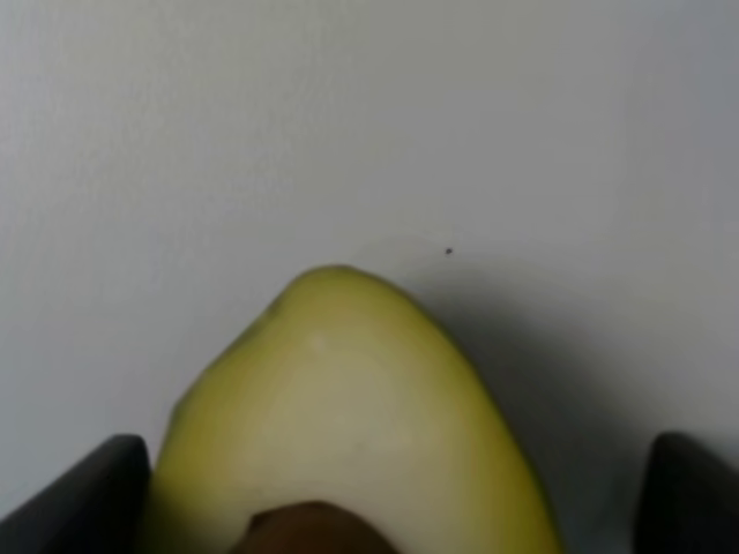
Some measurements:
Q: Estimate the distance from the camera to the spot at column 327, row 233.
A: 118 millimeters
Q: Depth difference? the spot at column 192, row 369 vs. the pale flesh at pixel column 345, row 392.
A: 38 millimeters
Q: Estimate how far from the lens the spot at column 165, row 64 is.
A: 115 millimeters
